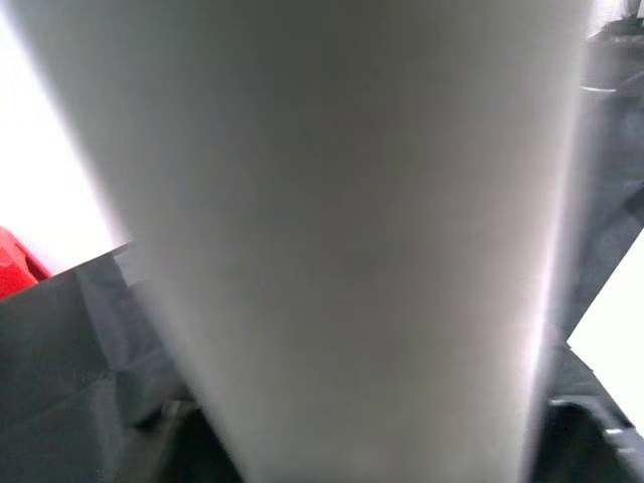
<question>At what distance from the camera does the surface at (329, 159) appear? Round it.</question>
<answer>2 in</answer>
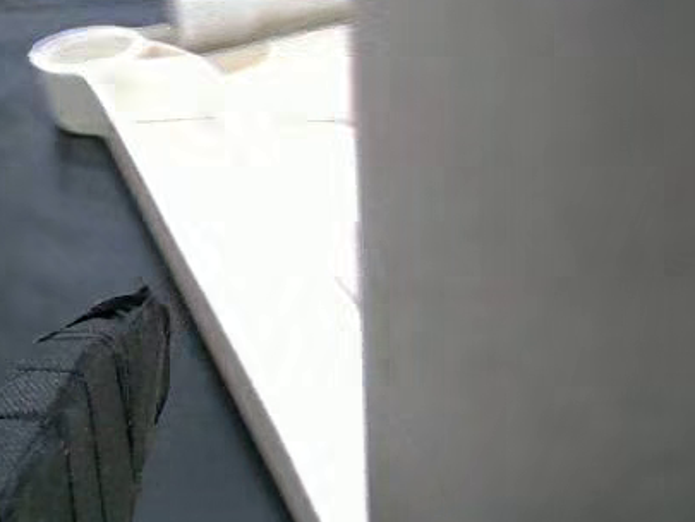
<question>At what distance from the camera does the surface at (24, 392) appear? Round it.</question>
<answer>3 in</answer>
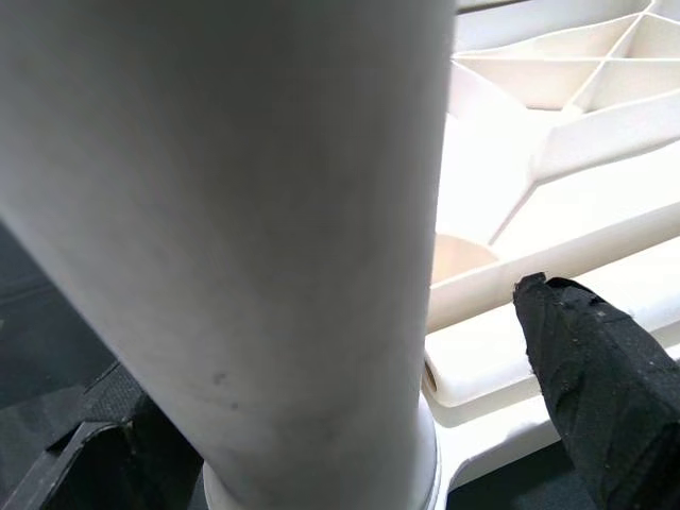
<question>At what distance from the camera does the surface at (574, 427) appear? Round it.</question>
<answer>3 in</answer>
